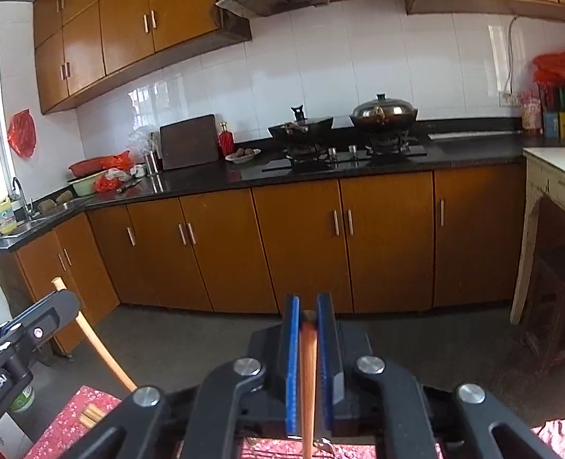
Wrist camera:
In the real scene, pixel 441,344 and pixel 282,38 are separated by 1.764 m, point to point.
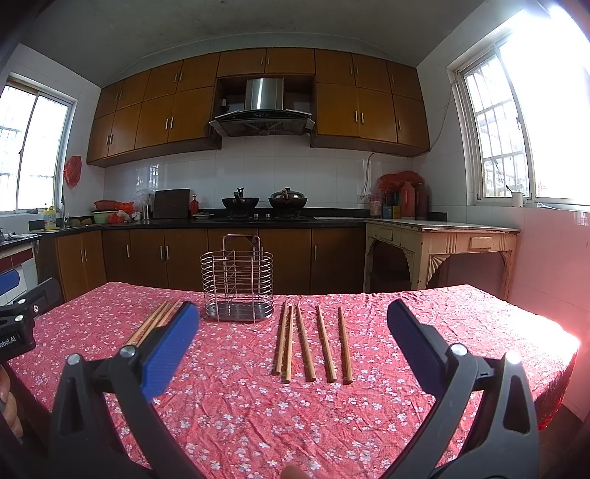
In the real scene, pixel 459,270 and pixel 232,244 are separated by 1.727 m, point to point.
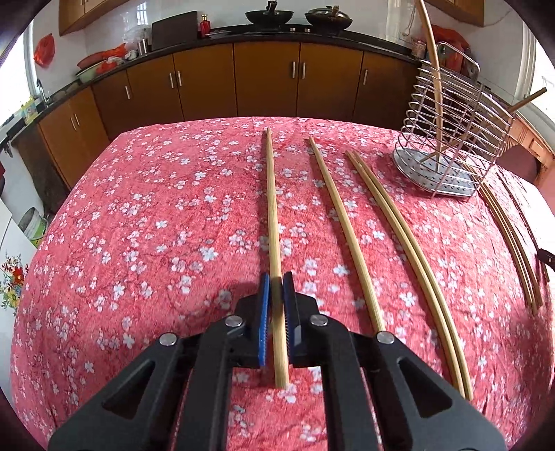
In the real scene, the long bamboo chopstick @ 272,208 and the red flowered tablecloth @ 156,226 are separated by 0.098 m, point to point.
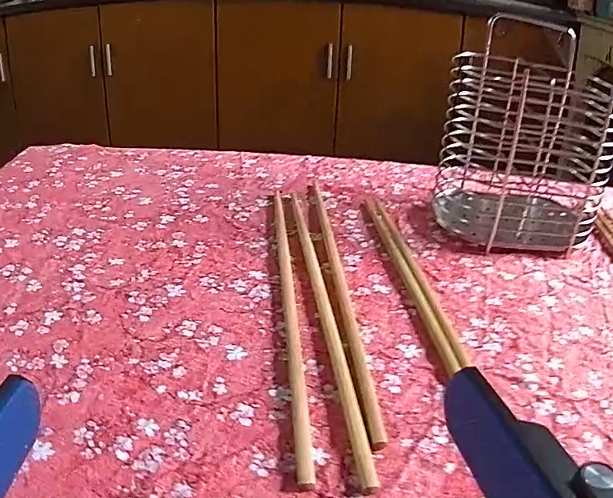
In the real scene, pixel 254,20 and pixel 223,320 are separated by 1.296 m, point to point.
